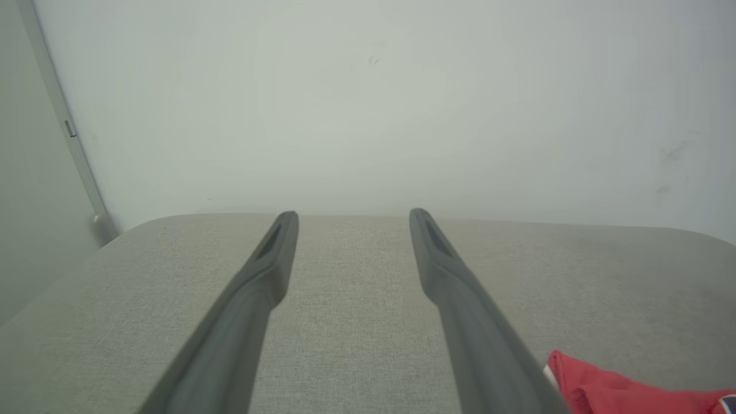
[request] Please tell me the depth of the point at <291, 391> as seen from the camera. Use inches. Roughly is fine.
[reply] 9 in
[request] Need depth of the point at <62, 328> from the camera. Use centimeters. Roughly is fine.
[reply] 26 cm
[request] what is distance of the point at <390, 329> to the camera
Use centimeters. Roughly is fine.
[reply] 27 cm
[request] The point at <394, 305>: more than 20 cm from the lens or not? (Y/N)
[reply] Y
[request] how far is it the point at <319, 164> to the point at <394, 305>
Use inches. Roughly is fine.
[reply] 17 in
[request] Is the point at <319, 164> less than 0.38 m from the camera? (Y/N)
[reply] N
